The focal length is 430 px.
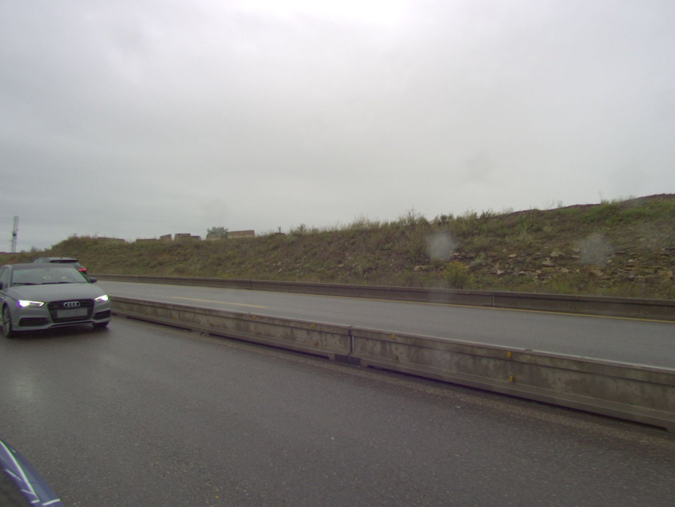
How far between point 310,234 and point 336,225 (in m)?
2.18

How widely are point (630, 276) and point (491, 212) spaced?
9648 mm

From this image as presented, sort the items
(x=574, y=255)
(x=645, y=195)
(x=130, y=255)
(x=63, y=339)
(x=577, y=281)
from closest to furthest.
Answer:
1. (x=63, y=339)
2. (x=577, y=281)
3. (x=574, y=255)
4. (x=645, y=195)
5. (x=130, y=255)

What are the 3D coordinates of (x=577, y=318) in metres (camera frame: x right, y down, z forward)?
(5.72, 1.51, 9.98)

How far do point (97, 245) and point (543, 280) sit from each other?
5465 centimetres

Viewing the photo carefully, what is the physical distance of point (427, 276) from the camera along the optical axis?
2229cm

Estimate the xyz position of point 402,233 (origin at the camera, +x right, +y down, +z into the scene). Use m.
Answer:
(4.24, -1.26, 27.54)

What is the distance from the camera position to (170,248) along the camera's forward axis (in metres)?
42.8

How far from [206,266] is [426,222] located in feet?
67.6

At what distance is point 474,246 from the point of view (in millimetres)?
22375

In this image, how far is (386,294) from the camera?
15043 mm

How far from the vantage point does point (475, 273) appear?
20653 millimetres

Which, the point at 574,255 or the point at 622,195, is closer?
the point at 574,255

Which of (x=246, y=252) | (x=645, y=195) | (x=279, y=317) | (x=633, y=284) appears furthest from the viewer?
(x=246, y=252)

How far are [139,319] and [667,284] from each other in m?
16.8

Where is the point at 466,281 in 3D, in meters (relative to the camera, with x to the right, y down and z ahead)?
(5.72, 1.20, 18.76)

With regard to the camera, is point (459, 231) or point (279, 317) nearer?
point (279, 317)

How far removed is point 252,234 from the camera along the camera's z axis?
4153 cm

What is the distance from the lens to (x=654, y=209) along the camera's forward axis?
18830 millimetres

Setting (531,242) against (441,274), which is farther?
(531,242)

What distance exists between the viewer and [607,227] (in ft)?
63.4

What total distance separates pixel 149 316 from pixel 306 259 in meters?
20.5

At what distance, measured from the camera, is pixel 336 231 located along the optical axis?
3284 cm
